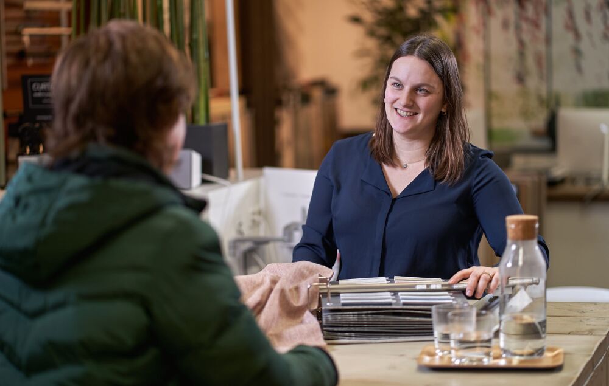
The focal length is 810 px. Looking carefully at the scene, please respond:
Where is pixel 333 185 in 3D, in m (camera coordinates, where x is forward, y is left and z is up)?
(2.10, -0.07, 0.02)

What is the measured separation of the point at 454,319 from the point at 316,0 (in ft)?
23.3

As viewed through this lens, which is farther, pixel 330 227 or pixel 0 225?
pixel 330 227

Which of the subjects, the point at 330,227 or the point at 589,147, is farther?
the point at 589,147

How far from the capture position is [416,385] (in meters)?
1.32

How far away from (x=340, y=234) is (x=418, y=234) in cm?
21

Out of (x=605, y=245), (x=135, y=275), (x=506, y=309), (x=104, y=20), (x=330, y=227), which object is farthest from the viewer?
(x=605, y=245)

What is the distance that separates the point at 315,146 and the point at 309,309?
20.1ft

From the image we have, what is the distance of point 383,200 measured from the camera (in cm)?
201

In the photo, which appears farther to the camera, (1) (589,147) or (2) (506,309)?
(1) (589,147)

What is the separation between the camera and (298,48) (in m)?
7.91

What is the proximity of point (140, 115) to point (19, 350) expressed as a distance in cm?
35

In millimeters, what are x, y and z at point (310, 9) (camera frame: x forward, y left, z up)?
(8172, -58, 1844)

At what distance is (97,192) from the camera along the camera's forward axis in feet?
3.23

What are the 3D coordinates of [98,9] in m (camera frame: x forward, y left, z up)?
(3.00, 0.76, 0.68)

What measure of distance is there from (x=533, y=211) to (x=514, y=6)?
11.2 ft

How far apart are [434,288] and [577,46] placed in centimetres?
599

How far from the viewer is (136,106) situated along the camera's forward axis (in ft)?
3.36

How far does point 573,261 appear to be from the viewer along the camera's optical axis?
4.25 metres

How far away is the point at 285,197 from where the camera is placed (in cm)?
326

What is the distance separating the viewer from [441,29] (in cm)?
707

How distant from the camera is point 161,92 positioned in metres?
1.04

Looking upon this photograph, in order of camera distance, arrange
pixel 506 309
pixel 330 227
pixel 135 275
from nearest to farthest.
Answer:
pixel 135 275
pixel 506 309
pixel 330 227
